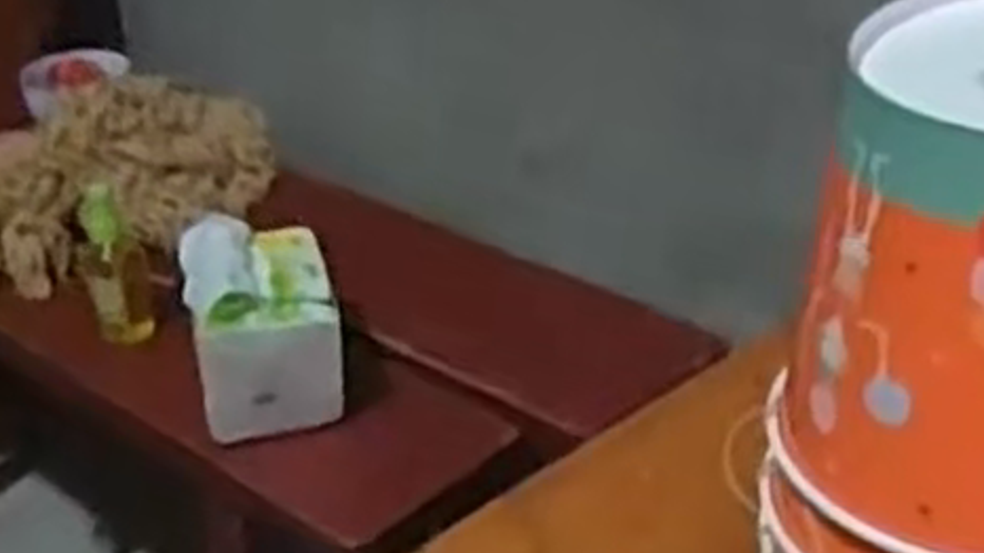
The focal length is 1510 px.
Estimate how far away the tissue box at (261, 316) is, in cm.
102.9
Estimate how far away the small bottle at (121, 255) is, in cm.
111.7
